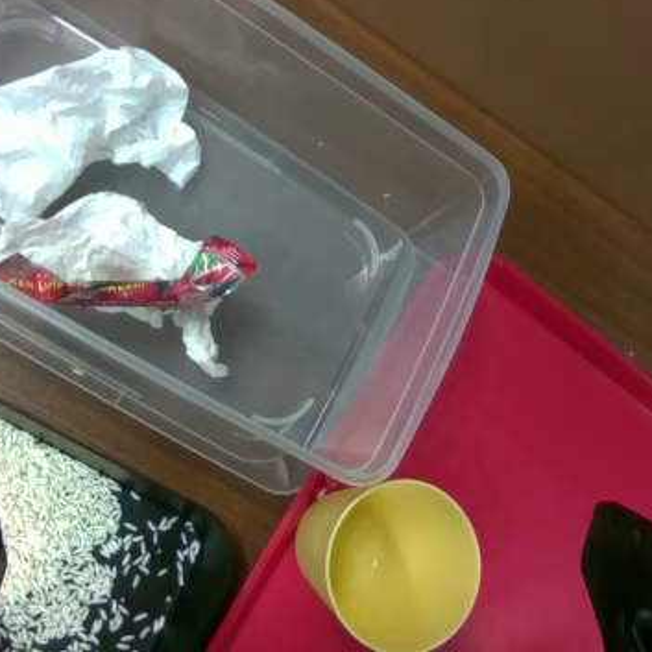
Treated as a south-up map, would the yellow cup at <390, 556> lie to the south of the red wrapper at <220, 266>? No
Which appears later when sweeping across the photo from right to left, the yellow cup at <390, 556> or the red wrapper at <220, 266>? The red wrapper
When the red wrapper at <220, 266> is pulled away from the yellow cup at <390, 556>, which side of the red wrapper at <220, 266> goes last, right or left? Right
